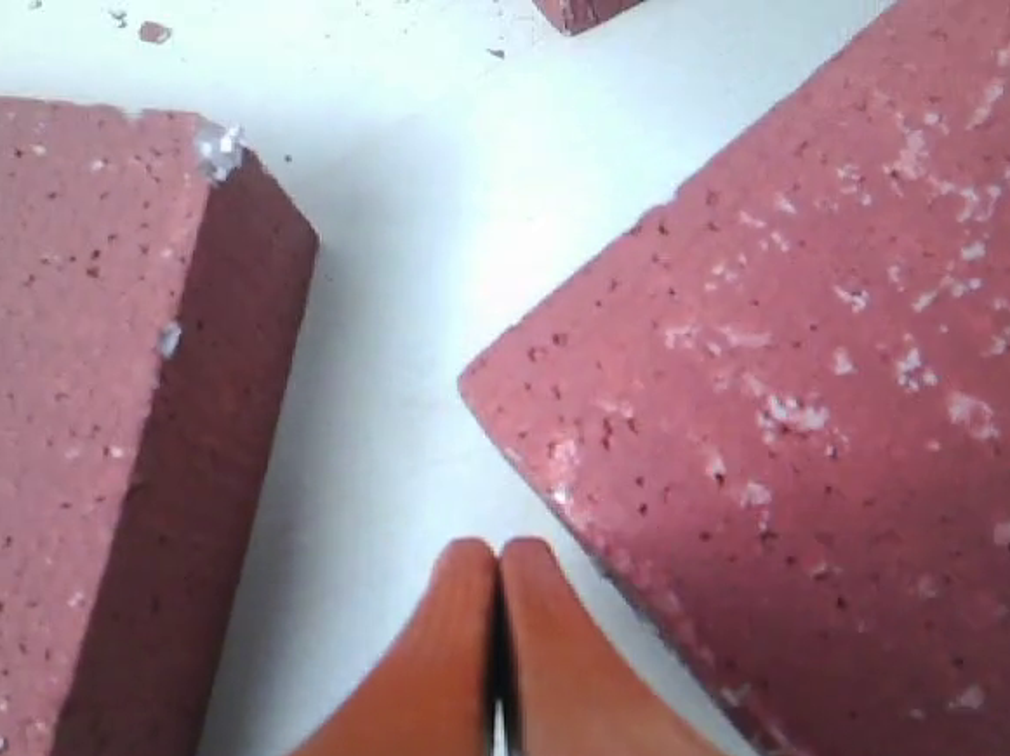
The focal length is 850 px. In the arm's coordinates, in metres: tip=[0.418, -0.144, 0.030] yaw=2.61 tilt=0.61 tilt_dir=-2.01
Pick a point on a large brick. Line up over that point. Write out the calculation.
Large brick: pixel (120, 294)
Where the gripper would land: (499, 606)
Gap right in the image ≈ -0.060 m
Gap up in the image ≈ 0.047 m
Image right, in the arm's axes = (cos(yaw), sin(yaw)) = (cos(2.61), sin(2.61)) = (-0.862, 0.507)
Image up, in the arm's axes = (-sin(yaw), cos(yaw)) = (-0.507, -0.862)
Move = gap right × image right + gap up × image up = -0.060 × (-0.862, 0.507) + 0.047 × (-0.507, -0.862) = (0.028, -0.071) m
Target = tip + move = (0.418, -0.144) + (0.028, -0.071) = (0.446, -0.215) m
Distance to move = √(0.028² + (-0.071)²) = 0.076 m
Lined up before the move (within 0.02 m)? 0.076 ≥ 0.02, so no
